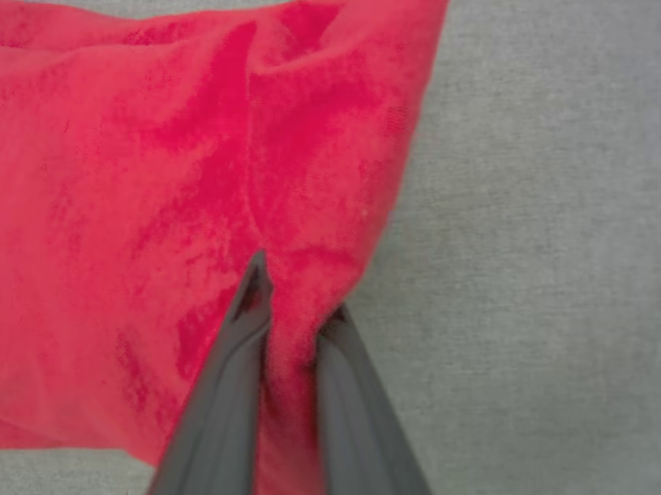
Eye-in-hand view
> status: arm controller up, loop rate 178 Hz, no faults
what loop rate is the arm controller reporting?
The arm controller is reporting a loop rate of 178 Hz.
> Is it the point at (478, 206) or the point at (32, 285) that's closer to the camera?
Of the two, the point at (478, 206) and the point at (32, 285), the one nearest the camera is the point at (32, 285).
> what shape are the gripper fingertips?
Tapered, narrowing to a point
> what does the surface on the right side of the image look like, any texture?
It's a plain grey surface with a fine, woven-looking texture.
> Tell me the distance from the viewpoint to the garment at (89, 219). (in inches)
The depth at the garment at (89, 219) is 5.1 inches.
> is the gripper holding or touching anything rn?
Yes, it has a bunched fold of red cloth between its fingers.
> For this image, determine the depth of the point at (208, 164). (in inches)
The point at (208, 164) sits 5.1 inches from the camera.
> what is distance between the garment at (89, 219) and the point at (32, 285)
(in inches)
In the real scene, the garment at (89, 219) and the point at (32, 285) are separated by 1.3 inches, point to point.
